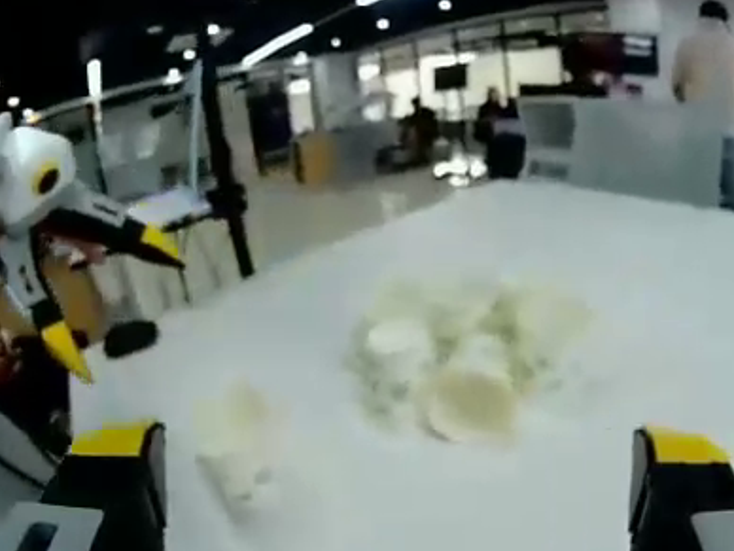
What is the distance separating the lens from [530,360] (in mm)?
313

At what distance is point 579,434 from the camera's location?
285 millimetres

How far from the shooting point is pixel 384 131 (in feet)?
17.784

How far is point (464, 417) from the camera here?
12.09 inches

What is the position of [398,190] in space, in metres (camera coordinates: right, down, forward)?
(0.385, -1.059, 4.925)

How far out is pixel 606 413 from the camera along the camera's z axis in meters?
0.296

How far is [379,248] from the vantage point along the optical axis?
30.53 inches

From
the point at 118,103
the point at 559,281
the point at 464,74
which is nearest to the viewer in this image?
the point at 559,281

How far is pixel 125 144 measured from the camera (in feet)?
16.532

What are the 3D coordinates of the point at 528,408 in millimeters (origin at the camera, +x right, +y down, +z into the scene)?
(144, 122, 331)

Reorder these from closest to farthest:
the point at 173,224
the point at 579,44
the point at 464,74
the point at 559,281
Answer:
the point at 559,281
the point at 173,224
the point at 579,44
the point at 464,74

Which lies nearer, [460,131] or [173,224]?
[173,224]

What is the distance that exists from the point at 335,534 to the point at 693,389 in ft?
1.130

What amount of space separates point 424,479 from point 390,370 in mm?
93

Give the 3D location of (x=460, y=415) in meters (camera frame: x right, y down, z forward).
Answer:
(0.075, 0.115, 0.308)

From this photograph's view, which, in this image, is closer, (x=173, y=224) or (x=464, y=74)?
(x=173, y=224)

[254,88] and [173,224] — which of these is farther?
[254,88]

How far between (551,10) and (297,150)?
13.542 ft

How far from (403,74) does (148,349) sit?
5.782 metres

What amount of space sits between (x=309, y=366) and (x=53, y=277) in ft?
5.588

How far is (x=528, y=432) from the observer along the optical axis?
0.302m

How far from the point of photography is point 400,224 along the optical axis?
35.50 inches

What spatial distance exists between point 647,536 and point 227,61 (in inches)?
256.09
